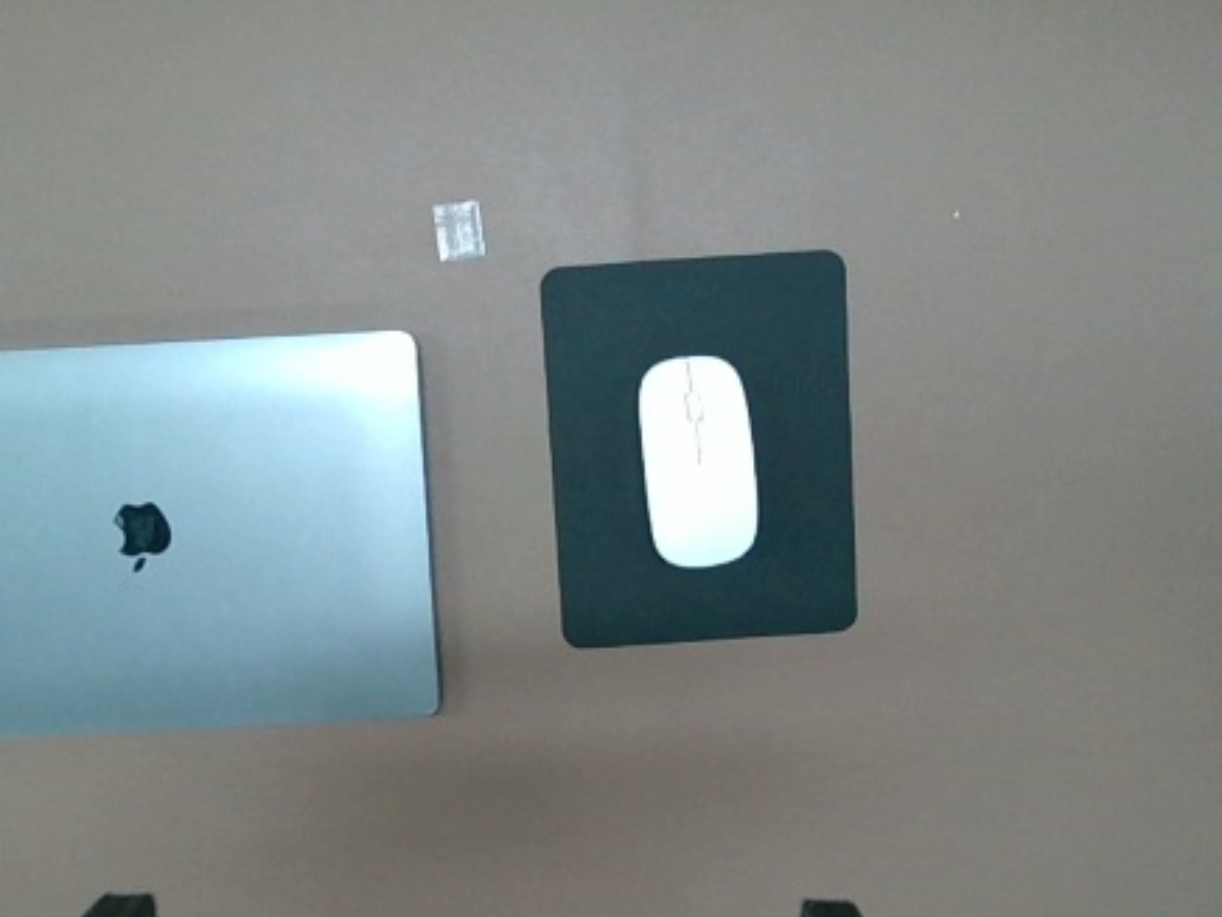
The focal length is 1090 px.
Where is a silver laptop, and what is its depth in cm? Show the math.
Pixel: (158, 537)
Opposite edges: (137, 347), (157, 728)
Size in pixels = sqrt((157 - 137)^2 + (728 - 347)^2) = 382 px
Real size ≈ 21.0 cm
Depth = focal length * real size / size in pixels = 1090 * 21.0 / 382 = 59.9 cm
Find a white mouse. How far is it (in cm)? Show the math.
Pixel: (693, 396)
Opposite edges: (688, 356), (708, 568)
Size in pixels = sqrt((708 - 688)^2 + (568 - 356)^2) = 213 px
Real size ≈ 11.5 cm
Depth = focal length * real size / size in pixels = 1090 * 11.5 / 213 = 58.8 cm
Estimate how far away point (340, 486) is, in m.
0.59
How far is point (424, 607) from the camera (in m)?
0.59
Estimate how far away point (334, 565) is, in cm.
59.2
